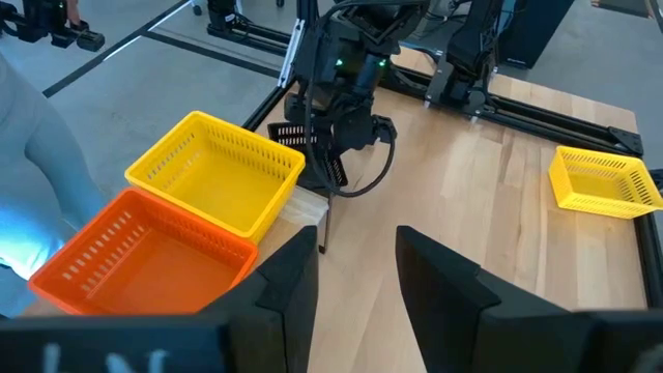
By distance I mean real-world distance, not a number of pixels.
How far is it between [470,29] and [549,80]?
7.180 ft

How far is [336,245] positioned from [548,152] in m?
0.502

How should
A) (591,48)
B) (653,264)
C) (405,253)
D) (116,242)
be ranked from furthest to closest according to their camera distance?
(591,48) > (653,264) > (116,242) > (405,253)

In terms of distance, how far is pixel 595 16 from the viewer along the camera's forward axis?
3.010 m

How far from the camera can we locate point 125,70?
201.9 centimetres

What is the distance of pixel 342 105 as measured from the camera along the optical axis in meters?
0.454

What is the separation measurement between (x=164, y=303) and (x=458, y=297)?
32.1 cm

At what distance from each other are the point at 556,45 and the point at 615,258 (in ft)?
9.107

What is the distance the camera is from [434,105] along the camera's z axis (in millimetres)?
757

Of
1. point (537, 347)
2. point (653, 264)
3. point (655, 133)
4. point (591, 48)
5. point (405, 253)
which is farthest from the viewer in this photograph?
point (591, 48)

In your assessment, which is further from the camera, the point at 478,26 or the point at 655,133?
the point at 655,133

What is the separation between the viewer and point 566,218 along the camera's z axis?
0.591 metres

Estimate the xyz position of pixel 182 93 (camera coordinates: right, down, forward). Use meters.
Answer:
(-0.867, -0.518, 1.930)

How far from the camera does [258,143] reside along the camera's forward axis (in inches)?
14.62

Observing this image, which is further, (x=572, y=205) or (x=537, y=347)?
(x=572, y=205)

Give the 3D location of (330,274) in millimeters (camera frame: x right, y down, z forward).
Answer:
(0, 138, 500)

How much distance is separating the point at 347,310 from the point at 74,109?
202.3cm

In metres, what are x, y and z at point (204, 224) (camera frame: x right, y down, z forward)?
(-0.116, 0.038, 0.303)

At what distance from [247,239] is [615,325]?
28.3 centimetres

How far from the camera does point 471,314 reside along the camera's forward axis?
0.211 feet

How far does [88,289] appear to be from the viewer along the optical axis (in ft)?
1.025

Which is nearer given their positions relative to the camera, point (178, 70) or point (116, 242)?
point (116, 242)

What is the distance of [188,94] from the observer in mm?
1928
